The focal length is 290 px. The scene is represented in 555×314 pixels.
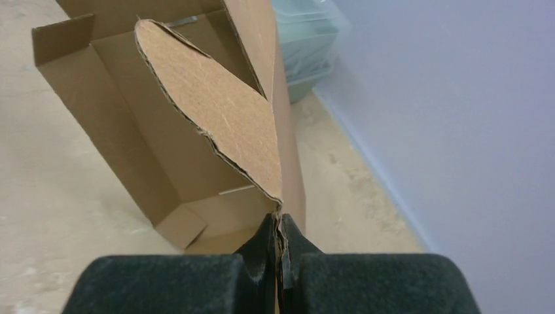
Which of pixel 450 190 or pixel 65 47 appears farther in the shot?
pixel 450 190

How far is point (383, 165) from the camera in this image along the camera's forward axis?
66.0 centimetres

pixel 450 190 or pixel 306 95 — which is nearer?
pixel 450 190

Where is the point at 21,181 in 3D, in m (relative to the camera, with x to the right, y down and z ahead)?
(-0.366, 0.030, 0.394)

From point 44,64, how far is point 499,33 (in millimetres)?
576

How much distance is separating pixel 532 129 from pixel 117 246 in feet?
2.101

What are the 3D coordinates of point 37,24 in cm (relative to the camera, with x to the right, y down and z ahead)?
(-44.6, -24.7, 51.1)

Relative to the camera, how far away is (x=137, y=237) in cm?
41.6

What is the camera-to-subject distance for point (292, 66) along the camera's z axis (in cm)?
49.4

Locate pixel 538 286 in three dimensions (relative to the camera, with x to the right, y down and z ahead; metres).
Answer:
(0.450, 0.222, 0.494)

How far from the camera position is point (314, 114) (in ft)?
2.199

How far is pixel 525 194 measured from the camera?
18.26 inches

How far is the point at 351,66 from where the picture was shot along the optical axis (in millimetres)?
644

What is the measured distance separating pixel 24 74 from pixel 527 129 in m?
0.809

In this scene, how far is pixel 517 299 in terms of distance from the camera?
531mm

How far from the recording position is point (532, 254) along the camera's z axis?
485mm

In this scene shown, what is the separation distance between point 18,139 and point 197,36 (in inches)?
13.56

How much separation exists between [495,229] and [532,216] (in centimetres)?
6.8

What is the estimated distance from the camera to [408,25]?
1.704 ft

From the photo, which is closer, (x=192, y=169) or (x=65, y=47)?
(x=65, y=47)

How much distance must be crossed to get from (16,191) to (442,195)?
2.357ft

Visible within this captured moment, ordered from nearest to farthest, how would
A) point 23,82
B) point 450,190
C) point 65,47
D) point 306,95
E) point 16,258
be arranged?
point 65,47 → point 16,258 → point 23,82 → point 450,190 → point 306,95

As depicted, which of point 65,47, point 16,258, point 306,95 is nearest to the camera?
point 65,47
